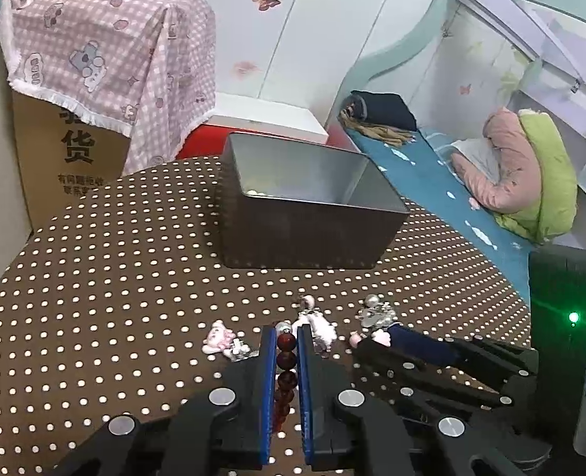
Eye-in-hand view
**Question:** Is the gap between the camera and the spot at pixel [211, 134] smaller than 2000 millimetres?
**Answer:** yes

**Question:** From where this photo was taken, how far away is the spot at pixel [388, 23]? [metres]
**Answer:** About 1.295 metres from the camera.

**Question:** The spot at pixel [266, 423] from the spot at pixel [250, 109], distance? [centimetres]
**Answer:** I'd say 142.0 centimetres.

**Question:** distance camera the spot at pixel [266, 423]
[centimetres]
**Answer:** 6.7 centimetres from the camera.

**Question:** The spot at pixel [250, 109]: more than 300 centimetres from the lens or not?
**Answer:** no

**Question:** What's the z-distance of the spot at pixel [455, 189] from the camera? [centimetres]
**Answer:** Its depth is about 135.4 centimetres.

